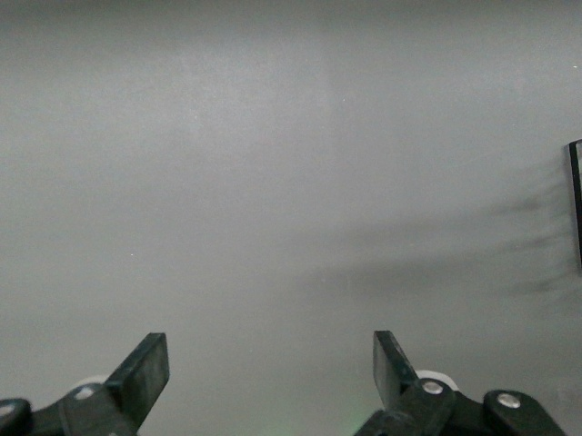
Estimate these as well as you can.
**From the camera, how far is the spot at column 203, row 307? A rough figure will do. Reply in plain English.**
The distance between the lens and the spot at column 203, row 307 is 609 millimeters.

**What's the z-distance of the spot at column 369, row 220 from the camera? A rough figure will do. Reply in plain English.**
The estimated depth of the spot at column 369, row 220 from the camera is 575 millimeters.

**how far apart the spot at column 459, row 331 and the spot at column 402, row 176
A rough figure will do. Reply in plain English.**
Measured point to point, the spot at column 459, row 331 and the spot at column 402, row 176 are 292 millimeters apart.

